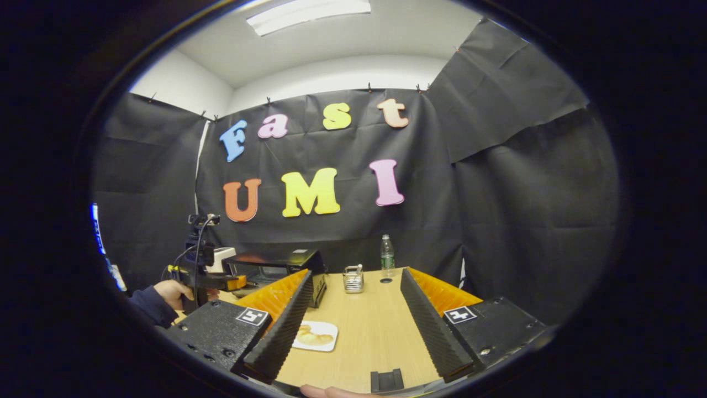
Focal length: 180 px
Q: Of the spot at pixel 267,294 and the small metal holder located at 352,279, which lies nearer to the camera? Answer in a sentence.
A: That's the spot at pixel 267,294.
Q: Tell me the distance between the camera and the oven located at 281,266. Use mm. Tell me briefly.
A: Depth: 486 millimeters.
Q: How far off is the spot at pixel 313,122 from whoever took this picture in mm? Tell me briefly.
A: Depth: 1143 millimeters.
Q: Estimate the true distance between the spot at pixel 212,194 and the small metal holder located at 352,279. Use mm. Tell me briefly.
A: About 1233 millimeters.
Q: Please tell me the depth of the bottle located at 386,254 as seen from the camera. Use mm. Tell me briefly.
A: Looks like 760 millimeters.
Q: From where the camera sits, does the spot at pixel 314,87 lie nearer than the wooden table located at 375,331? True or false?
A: false
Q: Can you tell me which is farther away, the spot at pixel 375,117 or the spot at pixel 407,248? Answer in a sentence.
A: The spot at pixel 375,117 is more distant.
